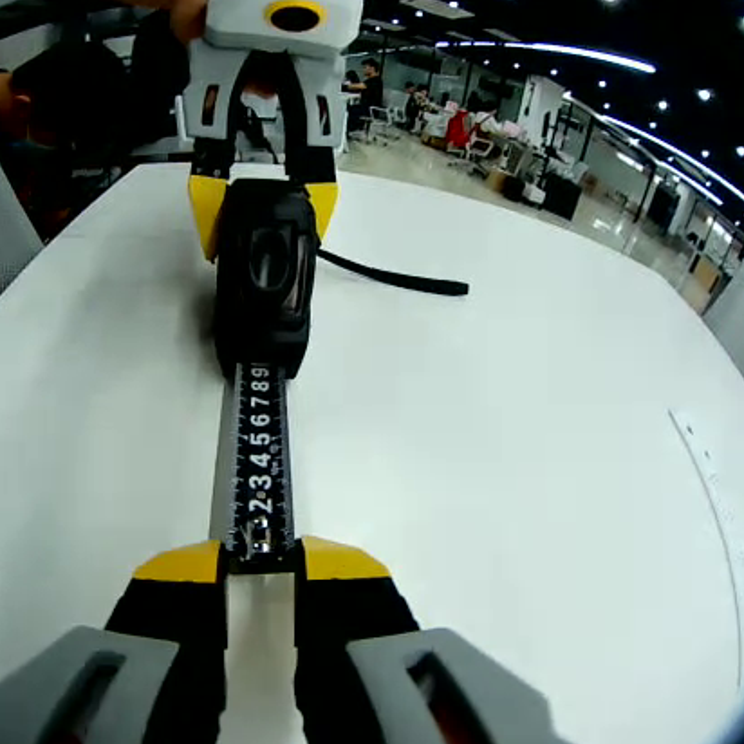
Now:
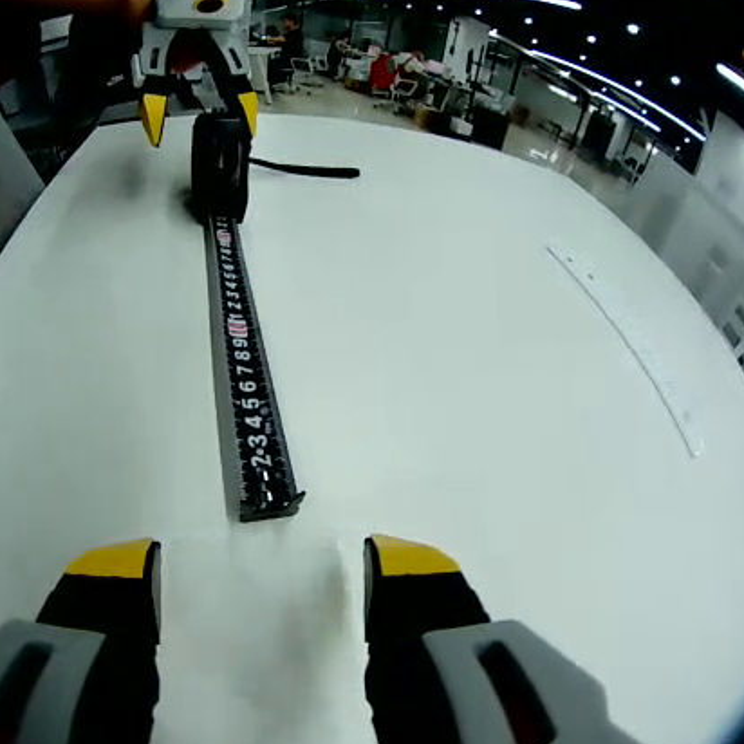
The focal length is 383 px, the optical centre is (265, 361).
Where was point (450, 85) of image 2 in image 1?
[525, 149]
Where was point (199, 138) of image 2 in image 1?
[233, 230]
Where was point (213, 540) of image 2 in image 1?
out of view
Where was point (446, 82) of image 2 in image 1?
[522, 145]
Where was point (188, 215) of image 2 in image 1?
[211, 347]
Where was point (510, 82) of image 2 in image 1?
[581, 148]
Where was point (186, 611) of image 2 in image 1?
out of view
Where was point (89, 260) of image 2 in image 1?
[47, 415]
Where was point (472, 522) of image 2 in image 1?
out of view
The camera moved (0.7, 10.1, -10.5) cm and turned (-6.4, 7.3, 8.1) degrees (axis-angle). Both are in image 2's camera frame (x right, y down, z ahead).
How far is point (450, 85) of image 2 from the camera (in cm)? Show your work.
Same point in image 1: (525, 149)
Lens distortion: too large to triangulate
Depth ~ 336.7 cm
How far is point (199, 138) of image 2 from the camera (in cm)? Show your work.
Same point in image 1: (233, 230)
Lens distortion: too large to triangulate
Depth ~ 26.0 cm
